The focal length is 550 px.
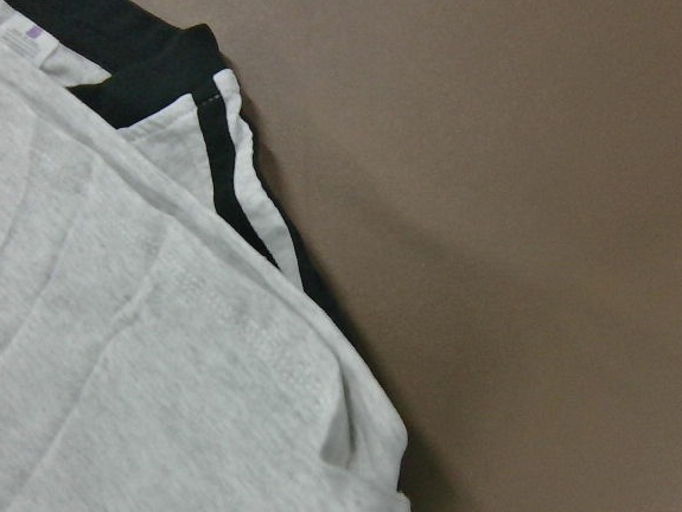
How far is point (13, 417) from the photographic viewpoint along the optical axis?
21.5cm

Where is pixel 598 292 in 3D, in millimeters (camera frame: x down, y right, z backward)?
(12, 87, -188)

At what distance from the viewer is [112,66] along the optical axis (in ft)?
0.716

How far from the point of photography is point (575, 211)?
19.1 centimetres

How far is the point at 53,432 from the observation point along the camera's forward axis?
0.693 ft

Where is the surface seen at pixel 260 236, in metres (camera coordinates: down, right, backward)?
(-0.007, -0.029, -0.198)

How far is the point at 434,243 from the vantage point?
0.646 ft

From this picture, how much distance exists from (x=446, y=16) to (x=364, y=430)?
152 mm

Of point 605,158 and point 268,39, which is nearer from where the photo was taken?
point 605,158

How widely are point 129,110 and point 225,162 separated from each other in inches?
1.81

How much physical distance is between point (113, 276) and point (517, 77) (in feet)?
0.551

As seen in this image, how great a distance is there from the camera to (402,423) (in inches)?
7.18

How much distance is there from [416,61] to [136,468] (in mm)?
184

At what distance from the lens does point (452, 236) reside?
19.6 centimetres

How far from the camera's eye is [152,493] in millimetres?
202

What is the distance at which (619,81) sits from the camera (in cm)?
19.2

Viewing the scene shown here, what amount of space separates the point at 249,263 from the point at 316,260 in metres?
0.024

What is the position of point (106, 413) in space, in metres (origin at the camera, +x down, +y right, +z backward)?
(0.060, -0.090, -0.208)

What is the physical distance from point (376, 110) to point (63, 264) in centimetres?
13.6

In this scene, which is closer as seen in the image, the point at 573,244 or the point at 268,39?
the point at 573,244
